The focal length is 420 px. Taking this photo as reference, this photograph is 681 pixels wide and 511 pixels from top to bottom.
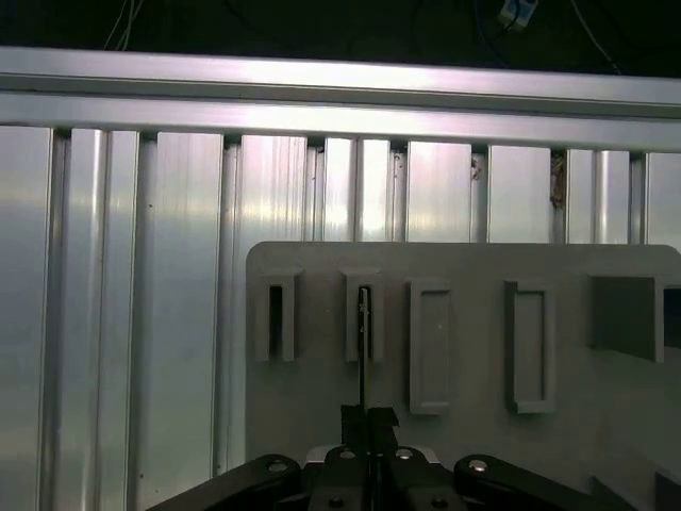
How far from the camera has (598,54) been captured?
1.049 m

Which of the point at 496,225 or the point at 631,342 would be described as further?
the point at 496,225

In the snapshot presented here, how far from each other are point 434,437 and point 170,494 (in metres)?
0.126

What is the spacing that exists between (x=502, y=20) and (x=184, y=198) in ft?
3.677

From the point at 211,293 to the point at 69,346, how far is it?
0.071 meters

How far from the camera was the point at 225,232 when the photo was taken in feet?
0.659

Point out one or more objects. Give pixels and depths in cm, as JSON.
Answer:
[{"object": "holder", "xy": [468, 352], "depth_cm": 19.4}, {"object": "bench", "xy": [161, 267], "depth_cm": 19.8}]

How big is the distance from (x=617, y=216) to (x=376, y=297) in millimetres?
132

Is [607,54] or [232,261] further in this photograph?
[607,54]

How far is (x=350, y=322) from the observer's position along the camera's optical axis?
17.9cm

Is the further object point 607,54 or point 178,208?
point 607,54

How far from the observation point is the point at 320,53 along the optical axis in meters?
1.018

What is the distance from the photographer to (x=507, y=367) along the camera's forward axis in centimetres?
19.2

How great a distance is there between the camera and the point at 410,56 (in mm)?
1026

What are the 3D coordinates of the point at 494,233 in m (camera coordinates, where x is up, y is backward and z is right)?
(0.014, -0.203, 0.075)

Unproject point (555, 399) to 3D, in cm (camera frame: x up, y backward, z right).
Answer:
(-6.4, -19.5, 10.1)

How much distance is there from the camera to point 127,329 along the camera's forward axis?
0.197 meters

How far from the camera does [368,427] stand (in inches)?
5.56
